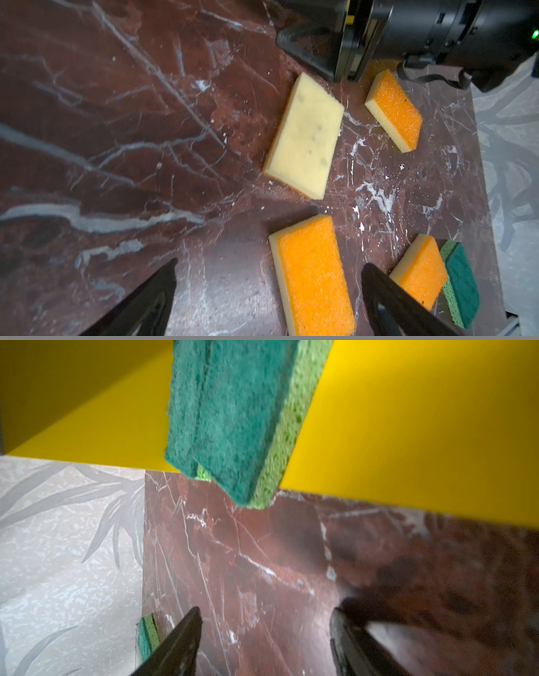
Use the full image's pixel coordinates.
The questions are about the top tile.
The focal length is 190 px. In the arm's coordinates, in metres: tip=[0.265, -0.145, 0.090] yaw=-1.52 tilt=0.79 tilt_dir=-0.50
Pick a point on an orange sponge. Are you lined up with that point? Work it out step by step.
Orange sponge: at (312, 276)
Going straight down, the gripper lands at: (221, 246)
Offset right in the image: about 0.086 m
Offset up in the image: about -0.031 m
Image right, in the arm's axes = (cos(yaw), sin(yaw)) = (cos(-1.52), sin(-1.52)) = (0.051, -0.999)
Image up, in the arm's axes = (-sin(yaw), cos(yaw)) = (0.999, 0.051)
Move = offset right * image right + offset up * image up = 0.086 * (0.051, -0.999) + (-0.031) * (0.999, 0.051) = (-0.027, -0.087) m
New position = tip + move = (0.265, -0.145) + (-0.027, -0.087) = (0.238, -0.232) m
Length of the move = sqrt((-0.027)^2 + (-0.087)^2) = 0.091 m
Lined up (within 0.02 m)? 0.091 >= 0.02, so no
